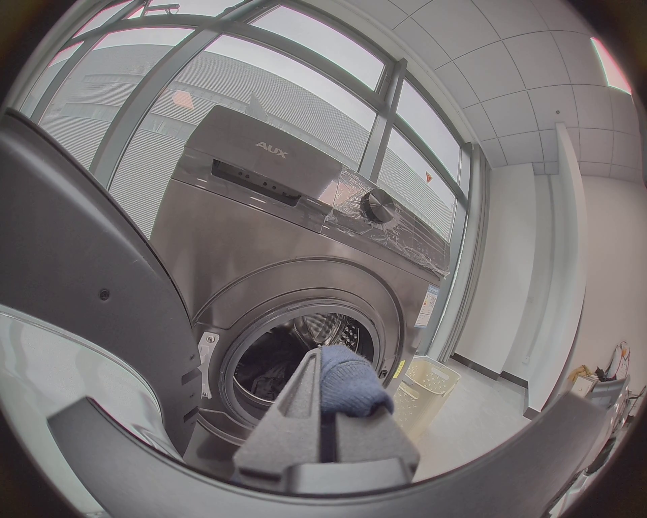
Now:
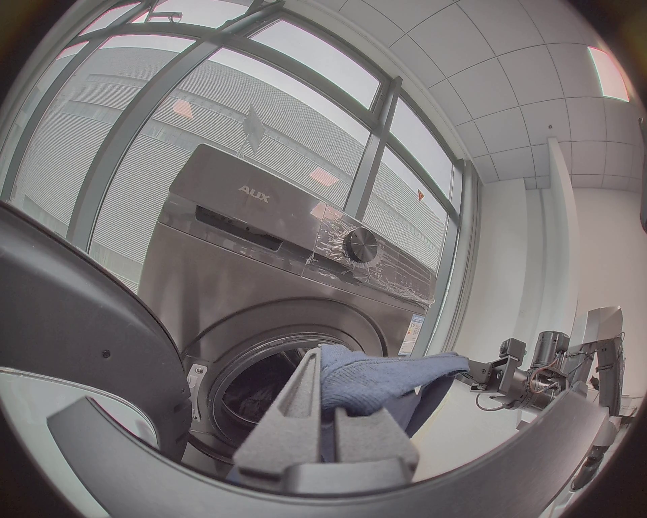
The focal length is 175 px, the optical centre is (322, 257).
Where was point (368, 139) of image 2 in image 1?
[374, 122]
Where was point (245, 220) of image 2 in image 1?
[262, 173]
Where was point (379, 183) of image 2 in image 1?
[385, 168]
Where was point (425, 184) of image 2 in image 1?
[433, 167]
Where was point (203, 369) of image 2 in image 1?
[215, 338]
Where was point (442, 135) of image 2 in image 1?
[449, 118]
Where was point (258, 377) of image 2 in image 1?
[270, 356]
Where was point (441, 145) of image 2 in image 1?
[449, 128]
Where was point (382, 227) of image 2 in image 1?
hidden
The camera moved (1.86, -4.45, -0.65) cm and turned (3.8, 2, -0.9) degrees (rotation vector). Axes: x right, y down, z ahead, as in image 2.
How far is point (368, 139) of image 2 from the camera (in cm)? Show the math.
Same point in image 1: (374, 122)
Lens distortion: too large to triangulate
Depth ≈ 126.3 cm
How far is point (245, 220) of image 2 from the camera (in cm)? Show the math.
Same point in image 1: (262, 173)
Lens distortion: too large to triangulate
Depth ≈ 20.8 cm
